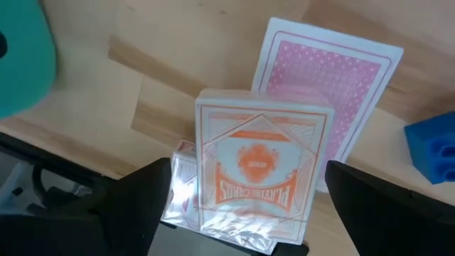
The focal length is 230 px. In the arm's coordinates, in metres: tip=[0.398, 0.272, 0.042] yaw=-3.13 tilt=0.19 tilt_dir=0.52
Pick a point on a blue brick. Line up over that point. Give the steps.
Blue brick: at (430, 134)
Where the gripper would land: (252, 156)
Gap right in the picture ~ 0.096 m
Gap up in the picture ~ 0.006 m
Picture right, in the arm's axes = (cos(yaw), sin(yaw)) = (cos(-3.13), sin(-3.13)) = (-1.000, -0.012)
Picture up, in the arm's axes = (-sin(yaw), cos(yaw)) = (0.012, -1.000)
Move = gap right * picture right + gap up * picture up = 0.096 * (-1.000, -0.012) + 0.006 * (0.012, -1.000) = (-0.096, -0.007) m
Goal = tip + move = (0.398, 0.272) + (-0.096, -0.007) = (0.302, 0.265) m
Distance to move = sqrt((-0.096)**2 + (-0.007)**2) = 0.096 m
Lined up already (within 0.02 m)? 0.096 >= 0.02, so no
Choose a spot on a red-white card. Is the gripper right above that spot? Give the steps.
Red-white card: at (320, 63)
Where the gripper would land: (252, 156)
Gap right in the picture ~ 0.031 m
Gap up in the picture ~ 0.044 m
Picture right, in the arm's axes = (cos(yaw), sin(yaw)) = (cos(-3.13), sin(-3.13)) = (-1.000, -0.012)
Picture up, in the arm's axes = (-sin(yaw), cos(yaw)) = (0.012, -1.000)
Move = gap right * picture right + gap up * picture up = 0.031 * (-1.000, -0.012) + 0.044 * (0.012, -1.000) = (-0.030, -0.044) m
Goal = tip + move = (0.398, 0.272) + (-0.030, -0.044) = (0.368, 0.228) m
Distance to move = sqrt((-0.030)**2 + (-0.044)**2) = 0.053 m
Lined up (within 0.02 m)? 0.053 >= 0.02, so no
